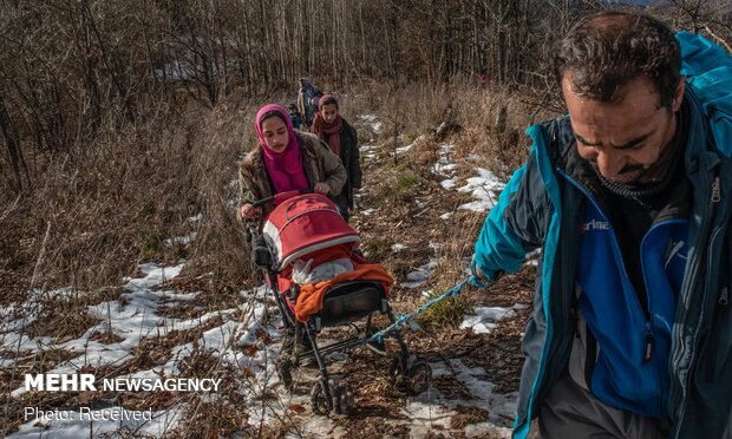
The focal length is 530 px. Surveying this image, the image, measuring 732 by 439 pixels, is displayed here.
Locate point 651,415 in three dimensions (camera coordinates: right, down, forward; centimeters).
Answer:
(85, 59, 158)

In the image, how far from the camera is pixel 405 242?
20.6ft

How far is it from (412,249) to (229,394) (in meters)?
3.23

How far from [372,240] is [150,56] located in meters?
9.16

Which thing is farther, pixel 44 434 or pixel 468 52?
pixel 468 52

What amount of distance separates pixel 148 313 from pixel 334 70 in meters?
18.9

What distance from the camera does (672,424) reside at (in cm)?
150

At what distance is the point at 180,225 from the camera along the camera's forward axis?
679 cm

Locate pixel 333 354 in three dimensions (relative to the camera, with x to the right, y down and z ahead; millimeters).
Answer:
(-253, 1053, 4109)

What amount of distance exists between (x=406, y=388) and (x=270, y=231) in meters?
1.37

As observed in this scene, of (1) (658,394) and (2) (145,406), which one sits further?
(2) (145,406)

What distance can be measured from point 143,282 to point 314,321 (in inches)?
129

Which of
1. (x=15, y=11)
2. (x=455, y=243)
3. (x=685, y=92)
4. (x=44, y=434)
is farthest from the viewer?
(x=15, y=11)

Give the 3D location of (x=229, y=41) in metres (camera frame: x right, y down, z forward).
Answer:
(-5.76, -7.51, 22.28)

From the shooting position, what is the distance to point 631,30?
1.21 meters

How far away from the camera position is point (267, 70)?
67.9 ft

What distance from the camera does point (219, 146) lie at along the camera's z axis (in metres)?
8.62

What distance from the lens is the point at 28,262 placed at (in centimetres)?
582

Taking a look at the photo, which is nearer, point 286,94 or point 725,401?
point 725,401

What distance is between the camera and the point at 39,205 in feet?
20.7

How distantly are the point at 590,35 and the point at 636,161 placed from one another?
0.33 m

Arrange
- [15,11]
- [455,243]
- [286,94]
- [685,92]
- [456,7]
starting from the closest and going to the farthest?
[685,92] < [455,243] < [15,11] < [286,94] < [456,7]

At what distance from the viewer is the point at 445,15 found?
2073 cm
